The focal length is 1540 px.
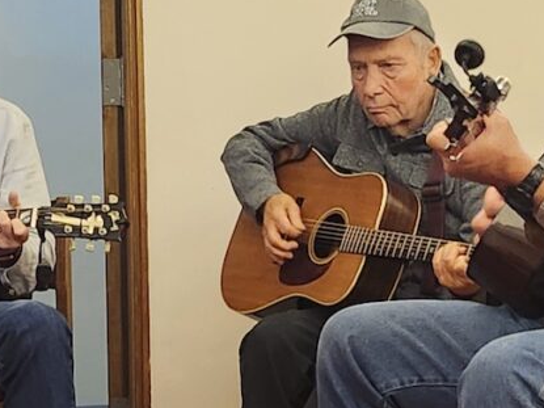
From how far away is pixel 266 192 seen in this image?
3109 millimetres

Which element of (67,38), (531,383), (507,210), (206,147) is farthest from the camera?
(67,38)

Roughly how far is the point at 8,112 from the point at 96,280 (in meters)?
1.69

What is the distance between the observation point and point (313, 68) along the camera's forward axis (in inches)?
144

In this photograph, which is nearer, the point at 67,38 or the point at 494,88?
the point at 494,88

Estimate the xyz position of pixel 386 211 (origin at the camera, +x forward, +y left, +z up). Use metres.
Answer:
(2.92, -0.22, -0.01)

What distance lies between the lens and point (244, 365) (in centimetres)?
300

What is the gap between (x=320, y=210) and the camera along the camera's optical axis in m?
3.04

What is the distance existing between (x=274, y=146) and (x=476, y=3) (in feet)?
2.63

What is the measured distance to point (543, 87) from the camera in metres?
3.77

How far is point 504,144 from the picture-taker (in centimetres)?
184

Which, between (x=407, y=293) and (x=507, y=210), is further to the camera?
(x=407, y=293)

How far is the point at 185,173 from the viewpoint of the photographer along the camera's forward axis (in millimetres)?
3588

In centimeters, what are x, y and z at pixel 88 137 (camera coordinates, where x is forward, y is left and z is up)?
(482, 57, 21)

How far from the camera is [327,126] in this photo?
10.4ft

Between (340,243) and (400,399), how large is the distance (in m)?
0.92

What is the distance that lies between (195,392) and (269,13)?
2.96 ft

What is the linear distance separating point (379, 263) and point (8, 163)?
79 centimetres

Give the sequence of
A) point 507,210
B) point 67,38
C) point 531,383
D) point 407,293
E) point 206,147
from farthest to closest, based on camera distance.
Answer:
point 67,38
point 206,147
point 407,293
point 507,210
point 531,383

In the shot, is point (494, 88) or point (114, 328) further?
point (114, 328)

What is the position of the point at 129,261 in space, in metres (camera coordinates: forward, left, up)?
(3.61, 0.33, -0.13)

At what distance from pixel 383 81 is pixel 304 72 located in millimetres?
645

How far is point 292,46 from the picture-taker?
3644mm
